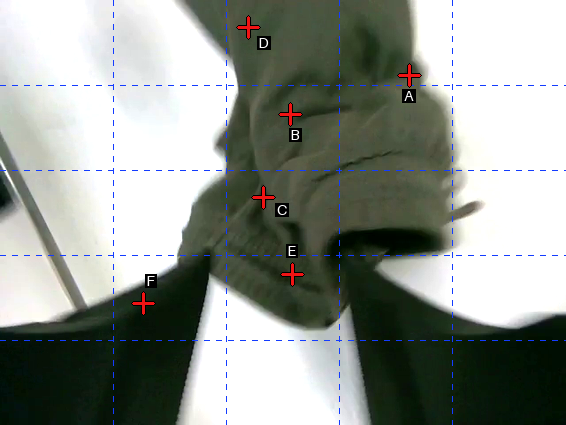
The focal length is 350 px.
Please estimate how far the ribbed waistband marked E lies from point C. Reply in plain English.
The straight-line distance between the ribbed waistband marked E and point C is 7.4 cm.

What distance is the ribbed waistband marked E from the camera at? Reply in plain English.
The scene depth at the ribbed waistband marked E is 26.4 cm.

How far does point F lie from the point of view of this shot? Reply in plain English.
The scene depth at point F is 8.6 cm.

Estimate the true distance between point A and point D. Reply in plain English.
Taking depth into account, point A and point D are 15.1 cm apart.

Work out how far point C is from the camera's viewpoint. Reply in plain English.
Point C appears at a camera distance of 30.0 cm.

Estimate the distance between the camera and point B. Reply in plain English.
The camera sees point B at a depth of 28.4 cm.

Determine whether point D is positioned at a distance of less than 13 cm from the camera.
No.

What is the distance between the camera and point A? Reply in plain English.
Relative to the camera, point A sits at a depth of 31.4 cm.

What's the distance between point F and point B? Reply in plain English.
The actual distance between point F and point B is close to 22.6 cm.

